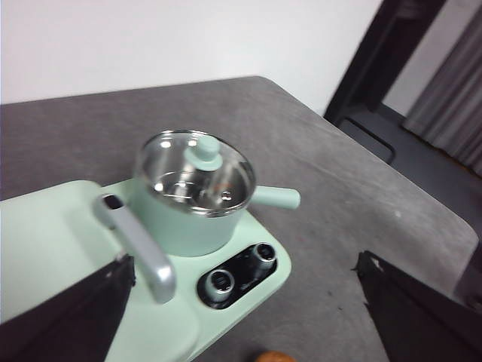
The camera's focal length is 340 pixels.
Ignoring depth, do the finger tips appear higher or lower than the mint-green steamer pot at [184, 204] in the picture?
Lower
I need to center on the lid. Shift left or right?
Left
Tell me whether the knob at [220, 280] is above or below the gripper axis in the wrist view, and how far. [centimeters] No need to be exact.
19cm down
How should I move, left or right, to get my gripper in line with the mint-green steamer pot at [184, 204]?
Left
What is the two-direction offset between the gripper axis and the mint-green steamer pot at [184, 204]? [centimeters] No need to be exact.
7cm left; 9cm down
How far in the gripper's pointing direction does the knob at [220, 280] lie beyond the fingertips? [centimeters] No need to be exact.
24cm
